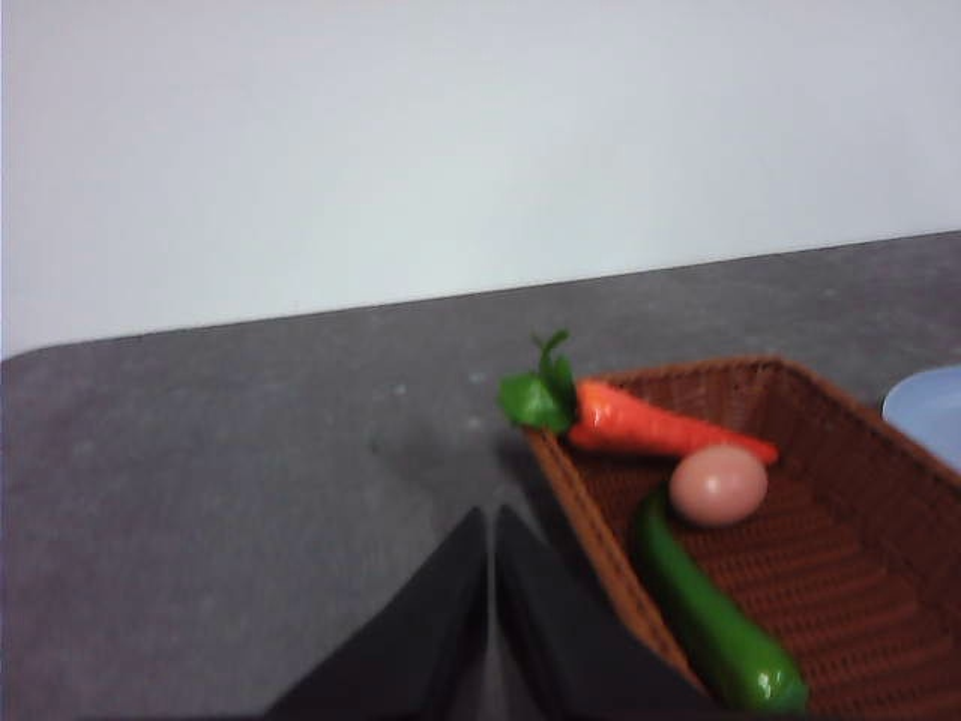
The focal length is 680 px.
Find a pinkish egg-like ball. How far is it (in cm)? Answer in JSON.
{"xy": [718, 484], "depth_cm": 37.2}
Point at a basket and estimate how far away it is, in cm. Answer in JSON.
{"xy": [846, 564], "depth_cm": 36.4}
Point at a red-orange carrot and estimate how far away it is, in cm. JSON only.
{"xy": [616, 421], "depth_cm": 40.4}
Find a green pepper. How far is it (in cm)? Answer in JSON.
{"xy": [739, 660], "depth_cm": 27.8}
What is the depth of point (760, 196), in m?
0.839
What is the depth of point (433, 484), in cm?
47.1
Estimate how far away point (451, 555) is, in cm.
10.1
